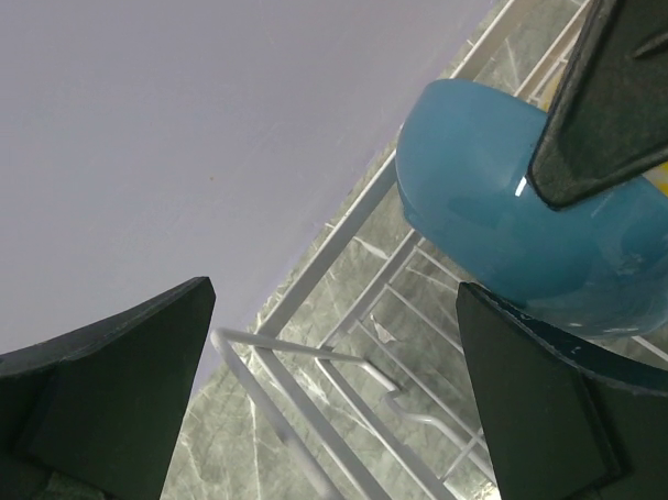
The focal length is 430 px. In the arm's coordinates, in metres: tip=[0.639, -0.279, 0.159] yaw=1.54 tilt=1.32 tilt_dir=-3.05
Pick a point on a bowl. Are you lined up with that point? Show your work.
Bowl: pixel (608, 266)
Where the gripper would land if it went straight down: (440, 347)
Gap right in the picture ≈ 0.082 m
Gap up in the picture ≈ -0.004 m
Picture right, in the arm's axes = (cos(yaw), sin(yaw)) = (cos(1.54), sin(1.54)) = (0.031, 1.000)
Picture up, in the arm's axes = (-sin(yaw), cos(yaw)) = (-1.000, 0.031)
Move = gap right × picture right + gap up × picture up = 0.082 × (0.031, 1.000) + (-0.004) × (-1.000, 0.031) = (0.007, 0.082) m
New position = tip + move = (0.639, -0.279) + (0.007, 0.082) = (0.646, -0.197) m
Length of the move = √(0.007² + 0.082²) = 0.082 m
Lined up (within 0.02 m)? 0.082 ≥ 0.02, so no
